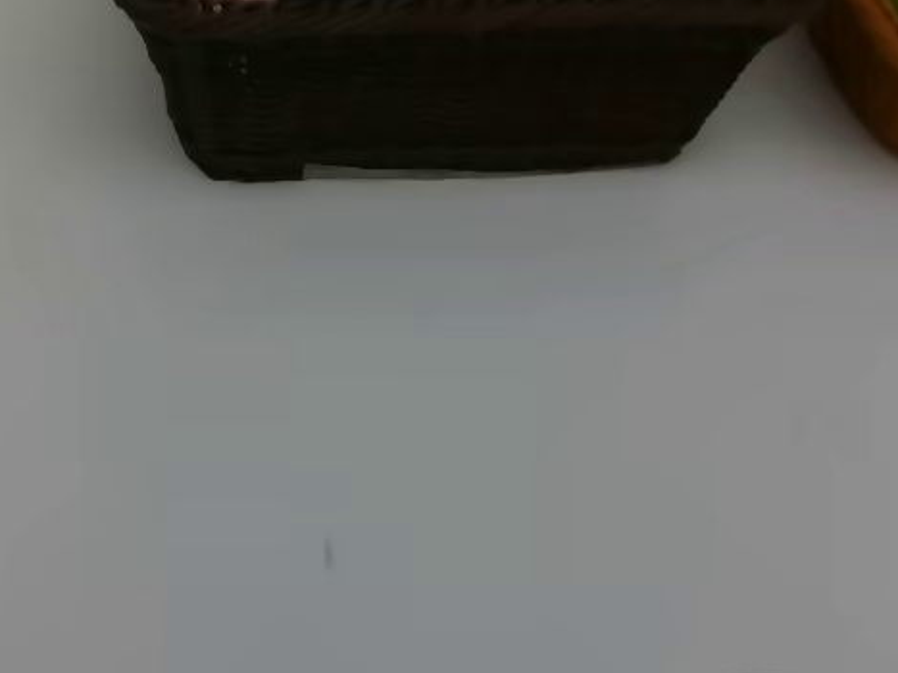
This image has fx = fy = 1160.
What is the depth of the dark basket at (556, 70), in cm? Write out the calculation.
True size ≈ 24.4 cm
Edges: (160, 74), (739, 74)
Size in pixels = 739 − 160 = 579 px
Distance = focal length × true size ÷ size in pixels = 1160 × 24.4 ÷ 579 = 48.9 cm
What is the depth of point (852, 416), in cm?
47.0
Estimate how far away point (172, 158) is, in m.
0.532
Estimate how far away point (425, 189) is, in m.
0.532
